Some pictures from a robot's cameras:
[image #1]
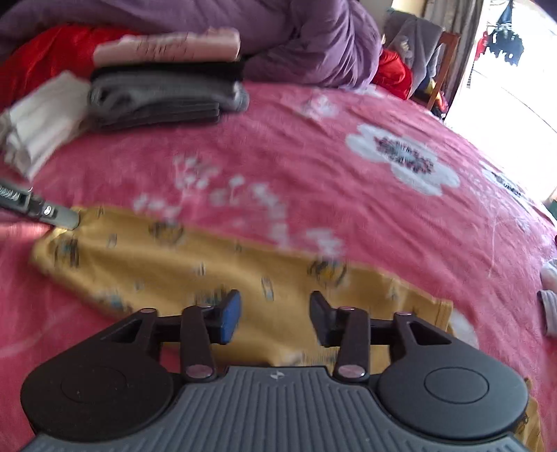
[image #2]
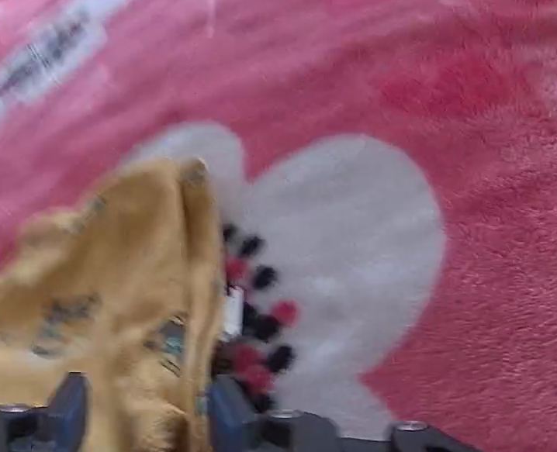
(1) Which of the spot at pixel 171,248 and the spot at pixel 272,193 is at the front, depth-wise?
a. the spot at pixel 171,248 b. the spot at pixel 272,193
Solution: a.
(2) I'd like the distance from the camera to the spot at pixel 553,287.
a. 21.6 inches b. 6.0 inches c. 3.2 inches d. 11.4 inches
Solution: b.
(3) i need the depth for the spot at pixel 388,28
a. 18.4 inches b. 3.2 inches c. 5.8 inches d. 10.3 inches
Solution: d.
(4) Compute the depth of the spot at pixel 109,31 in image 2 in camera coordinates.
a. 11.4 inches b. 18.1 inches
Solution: b.
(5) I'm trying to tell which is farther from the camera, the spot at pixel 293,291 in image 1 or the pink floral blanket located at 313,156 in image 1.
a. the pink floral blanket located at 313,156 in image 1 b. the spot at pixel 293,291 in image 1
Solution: a.
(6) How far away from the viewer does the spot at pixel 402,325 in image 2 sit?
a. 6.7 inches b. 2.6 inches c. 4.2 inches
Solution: a.
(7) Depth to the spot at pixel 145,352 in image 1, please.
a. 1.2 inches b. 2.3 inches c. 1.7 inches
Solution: b.
